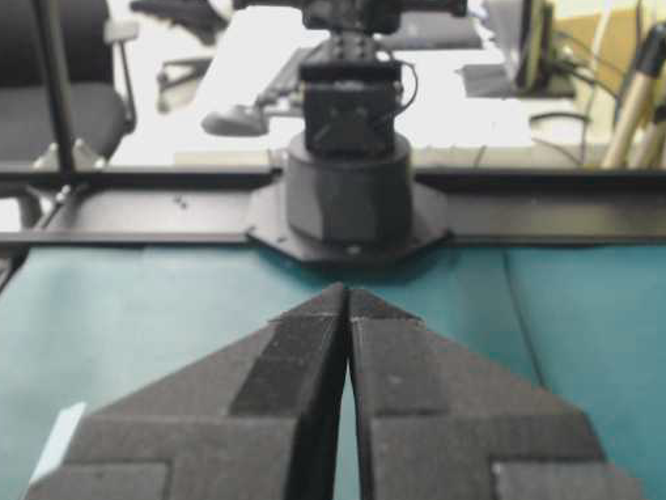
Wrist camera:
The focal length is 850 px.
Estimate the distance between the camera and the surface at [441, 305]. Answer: 28.1 inches
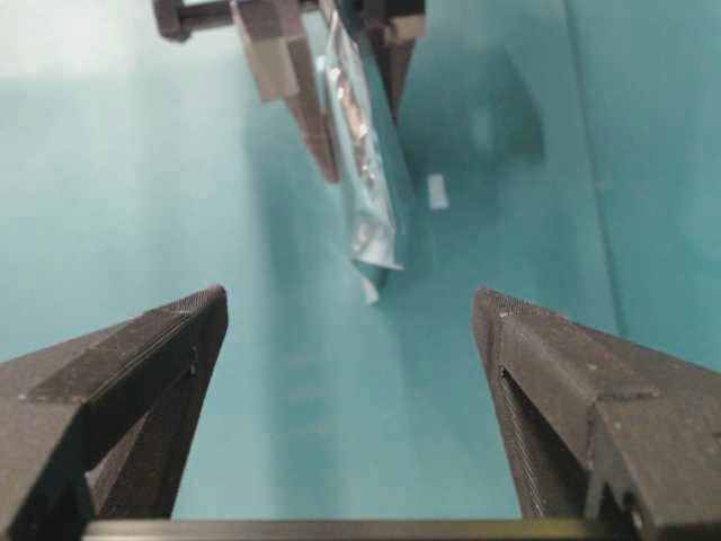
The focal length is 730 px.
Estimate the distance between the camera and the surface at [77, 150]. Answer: 15.9 inches
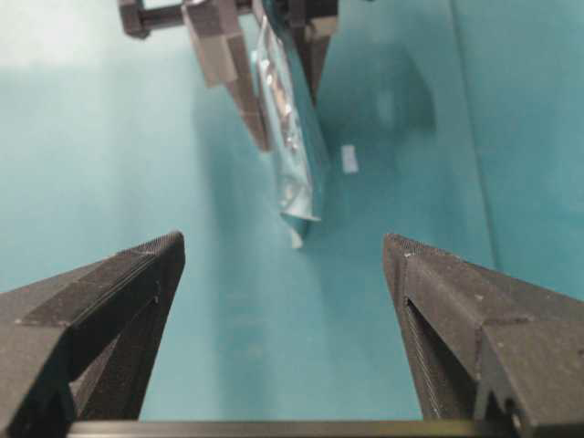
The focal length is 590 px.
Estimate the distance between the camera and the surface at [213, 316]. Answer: 15.2 inches
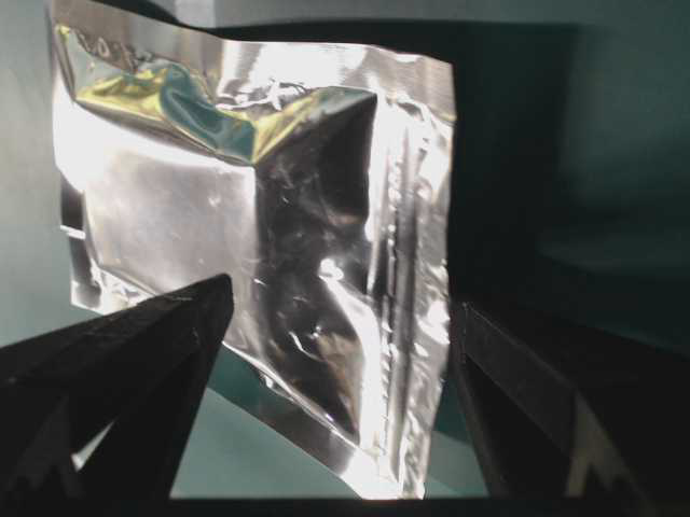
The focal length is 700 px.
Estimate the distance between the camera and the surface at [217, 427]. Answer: 10.3 inches
